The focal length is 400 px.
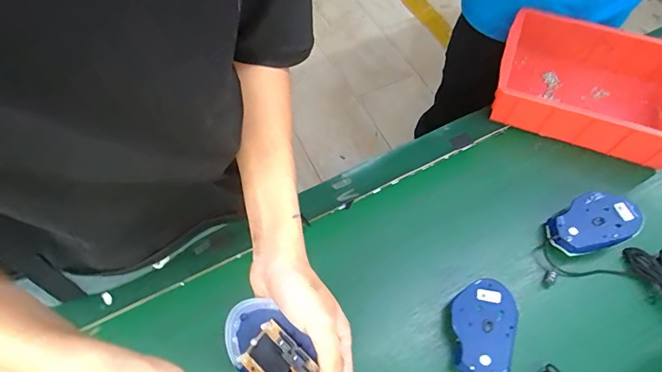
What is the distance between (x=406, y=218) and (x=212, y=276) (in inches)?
11.32

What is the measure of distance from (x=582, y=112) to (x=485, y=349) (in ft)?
1.197

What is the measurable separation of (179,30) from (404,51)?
5.412 ft

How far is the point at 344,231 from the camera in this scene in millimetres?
584

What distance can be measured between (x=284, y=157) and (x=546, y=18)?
548mm

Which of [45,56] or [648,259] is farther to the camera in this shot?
[648,259]

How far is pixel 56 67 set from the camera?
19.9 centimetres

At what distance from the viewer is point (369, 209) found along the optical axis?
599 mm

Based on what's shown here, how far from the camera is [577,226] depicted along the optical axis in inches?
20.81

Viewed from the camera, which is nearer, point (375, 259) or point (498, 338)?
point (498, 338)

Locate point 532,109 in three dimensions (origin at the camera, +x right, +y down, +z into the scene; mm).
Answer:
(308, -116, 594)

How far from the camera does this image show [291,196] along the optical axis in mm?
360

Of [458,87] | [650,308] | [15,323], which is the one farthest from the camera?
[458,87]

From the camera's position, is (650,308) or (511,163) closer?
(650,308)

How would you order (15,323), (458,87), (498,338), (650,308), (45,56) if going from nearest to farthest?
(45,56) < (15,323) < (498,338) < (650,308) < (458,87)

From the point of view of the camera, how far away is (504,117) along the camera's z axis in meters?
0.632

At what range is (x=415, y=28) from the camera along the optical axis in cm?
174.1

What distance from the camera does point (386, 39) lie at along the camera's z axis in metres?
1.808

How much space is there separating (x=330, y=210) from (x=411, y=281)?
0.153m

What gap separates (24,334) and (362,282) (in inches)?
14.64

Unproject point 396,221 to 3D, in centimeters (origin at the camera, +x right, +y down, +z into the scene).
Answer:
(9.8, 5.2, 59.6)

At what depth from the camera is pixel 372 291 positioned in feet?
1.778

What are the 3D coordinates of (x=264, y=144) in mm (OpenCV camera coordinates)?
(-60, -38, 367)
